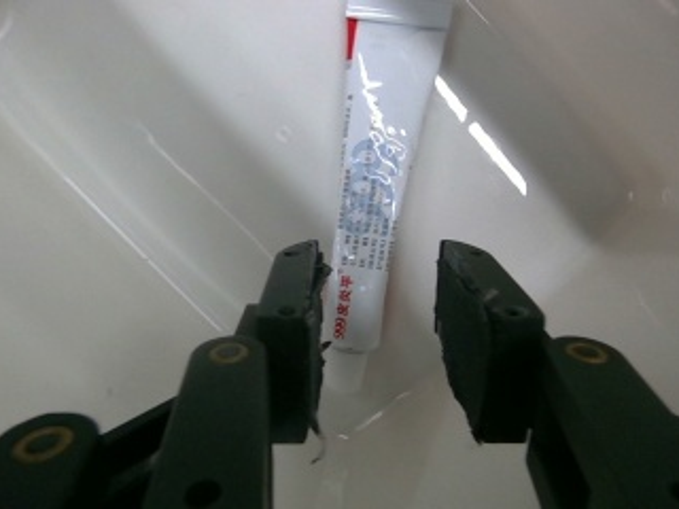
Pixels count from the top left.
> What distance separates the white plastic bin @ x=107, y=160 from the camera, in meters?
About 0.179 m.
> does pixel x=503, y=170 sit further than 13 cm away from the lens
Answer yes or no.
Yes
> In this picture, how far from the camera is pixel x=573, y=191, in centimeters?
15.9 cm or so.
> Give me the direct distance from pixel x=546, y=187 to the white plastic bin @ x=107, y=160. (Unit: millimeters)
Roughly 164 mm in a straight line.
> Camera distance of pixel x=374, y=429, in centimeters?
The depth is 18.7 cm.
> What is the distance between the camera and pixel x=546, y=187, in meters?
Somewhere near 0.160 m.
